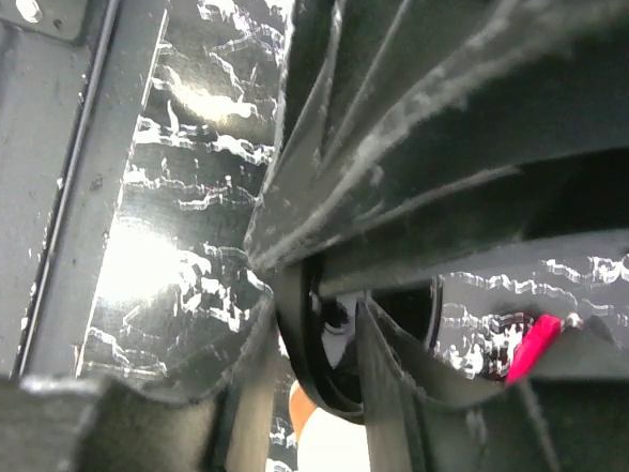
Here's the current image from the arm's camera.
Q: What depth would a depth sensor at the camera report for the spot at 143,347 (mm)?
A: Roughly 356 mm
Q: Which one is closer to the lens, the spot at 68,156 or the spot at 445,436, in this image?
A: The spot at 445,436
Q: Judging from the image, how far is the spot at 352,76 from the spot at 143,347 (mm)?
A: Roughly 342 mm
Q: What's the camera depth reading for the spot at 352,76 (mm)?
A: Roughly 76 mm
Q: quick check: the spot at 174,376 or the spot at 86,261 closer to cam?
A: The spot at 174,376
Q: What is the true 3D distance from the spot at 174,376 to the spot at 403,471 (mm)?
A: Roughly 43 mm
